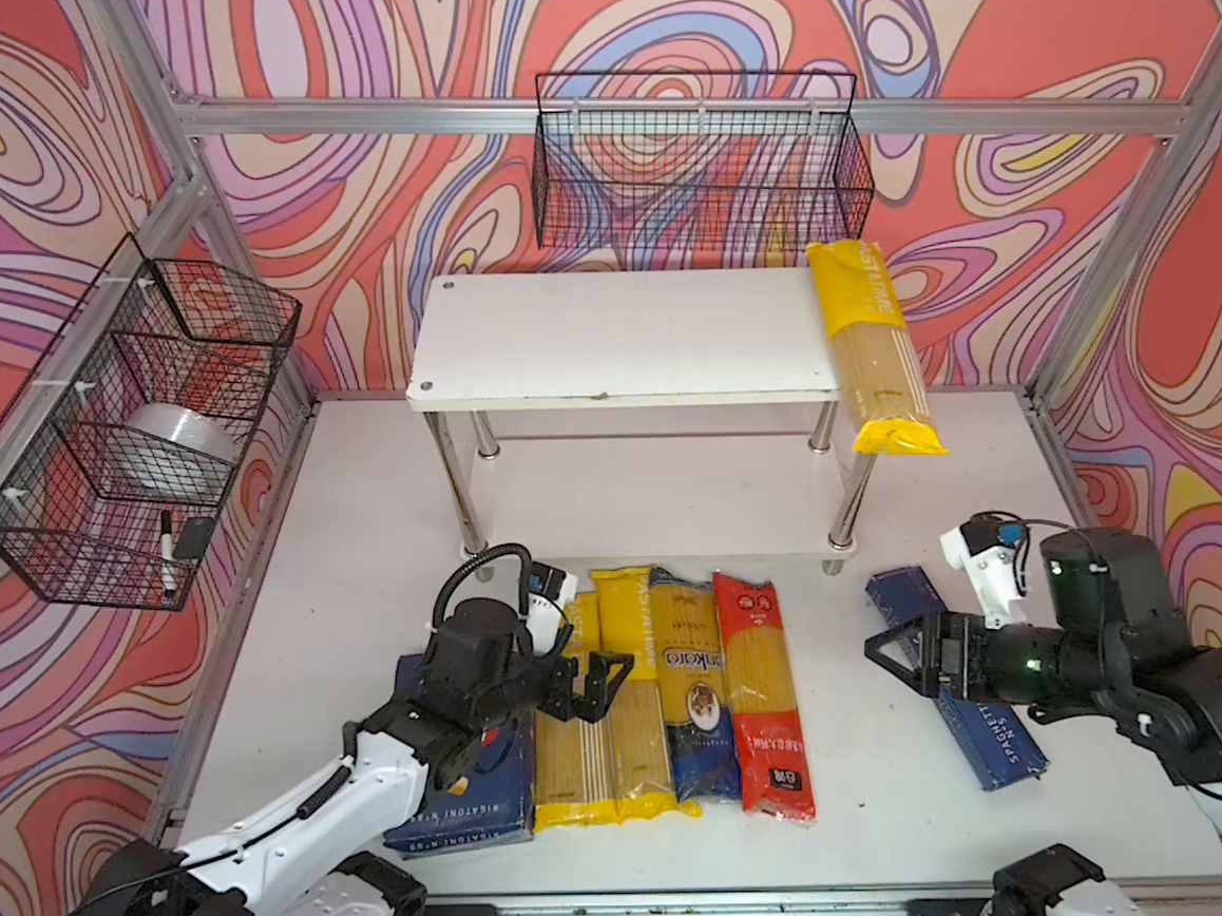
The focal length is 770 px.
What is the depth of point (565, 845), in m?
0.814
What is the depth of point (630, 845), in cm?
81.8
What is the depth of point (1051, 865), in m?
0.676
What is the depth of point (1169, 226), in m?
0.994
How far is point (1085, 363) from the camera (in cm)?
118.1
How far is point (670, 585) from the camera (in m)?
0.976
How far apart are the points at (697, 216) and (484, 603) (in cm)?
63.1
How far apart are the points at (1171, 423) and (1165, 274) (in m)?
0.206
